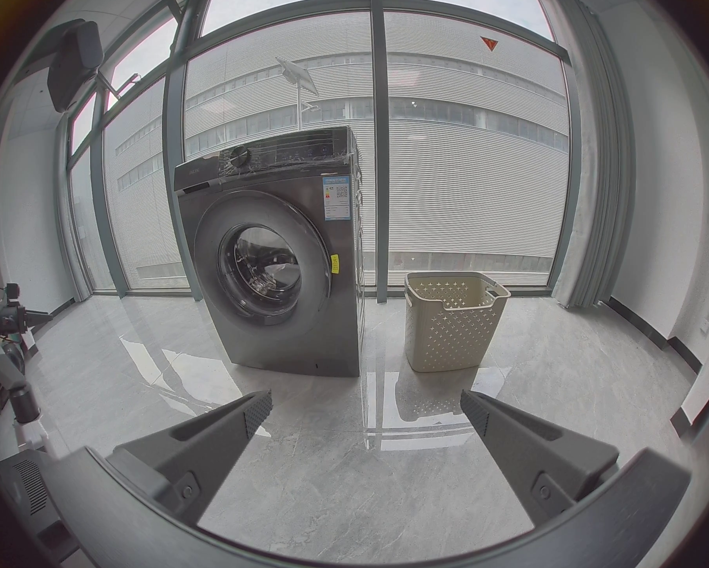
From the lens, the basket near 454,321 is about 64.7 centimetres away.
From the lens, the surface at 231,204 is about 51.9 centimetres away.
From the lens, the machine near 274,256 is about 62.9 centimetres away.
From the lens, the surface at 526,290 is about 130.3 centimetres away.
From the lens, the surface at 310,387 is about 72.9 centimetres away.
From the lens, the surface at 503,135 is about 89.5 centimetres away.
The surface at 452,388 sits 67.7 centimetres from the camera.
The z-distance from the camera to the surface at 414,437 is 52.2 centimetres.
